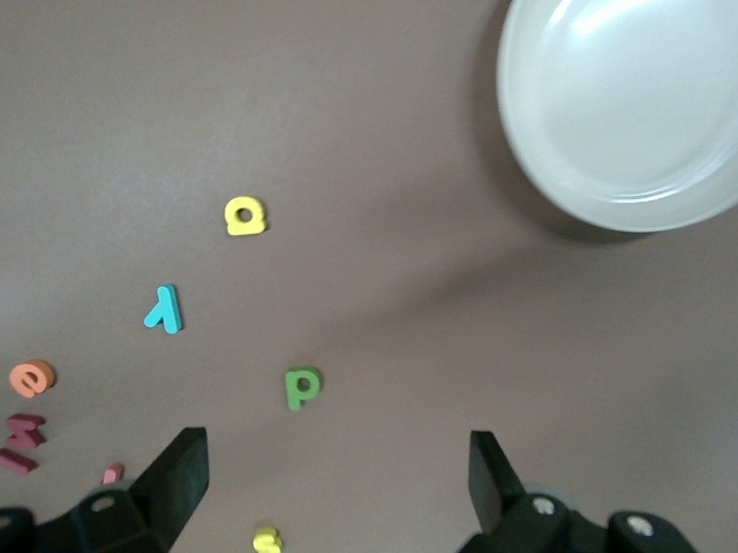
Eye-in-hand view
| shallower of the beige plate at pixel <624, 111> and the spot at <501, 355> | the beige plate at pixel <624, 111> |
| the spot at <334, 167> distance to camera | 298 mm |
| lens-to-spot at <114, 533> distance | 92 mm |
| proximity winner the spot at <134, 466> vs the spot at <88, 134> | the spot at <88, 134> |
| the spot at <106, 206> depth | 301 mm |
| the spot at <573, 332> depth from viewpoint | 329 mm |
